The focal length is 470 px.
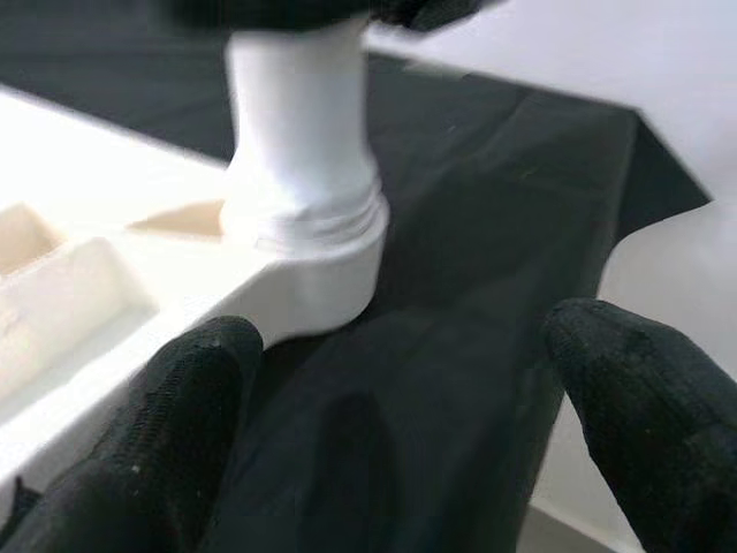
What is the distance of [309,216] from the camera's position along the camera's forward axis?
0.467 ft

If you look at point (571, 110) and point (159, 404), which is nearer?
point (159, 404)

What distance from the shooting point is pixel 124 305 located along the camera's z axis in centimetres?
16.4

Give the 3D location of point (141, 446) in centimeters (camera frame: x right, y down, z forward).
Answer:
(-3.1, 2.3, 6.1)

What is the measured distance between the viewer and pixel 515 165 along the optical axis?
302mm

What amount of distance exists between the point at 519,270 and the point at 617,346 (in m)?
0.140

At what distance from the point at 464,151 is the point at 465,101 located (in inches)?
4.26

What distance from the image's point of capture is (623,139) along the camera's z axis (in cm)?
35.2

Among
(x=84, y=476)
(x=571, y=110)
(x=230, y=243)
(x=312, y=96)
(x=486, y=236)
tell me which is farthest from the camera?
(x=571, y=110)

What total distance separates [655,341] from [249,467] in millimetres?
111

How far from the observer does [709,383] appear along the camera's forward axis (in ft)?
0.216

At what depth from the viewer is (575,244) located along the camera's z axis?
23.5 cm

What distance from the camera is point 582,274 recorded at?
218mm

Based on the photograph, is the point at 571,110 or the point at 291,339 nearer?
the point at 291,339

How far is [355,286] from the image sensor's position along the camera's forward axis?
0.554ft

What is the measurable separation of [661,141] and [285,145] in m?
0.367

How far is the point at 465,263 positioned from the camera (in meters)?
0.217

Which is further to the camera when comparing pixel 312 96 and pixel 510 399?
pixel 510 399

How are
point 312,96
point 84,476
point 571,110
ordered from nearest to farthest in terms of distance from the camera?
point 84,476 < point 312,96 < point 571,110

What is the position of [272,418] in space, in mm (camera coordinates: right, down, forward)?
(-32, 46, 149)

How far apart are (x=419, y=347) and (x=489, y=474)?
51 millimetres

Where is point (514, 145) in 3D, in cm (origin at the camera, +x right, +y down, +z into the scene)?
(9.9, -9.0, 33.0)

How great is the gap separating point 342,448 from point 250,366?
0.200 ft
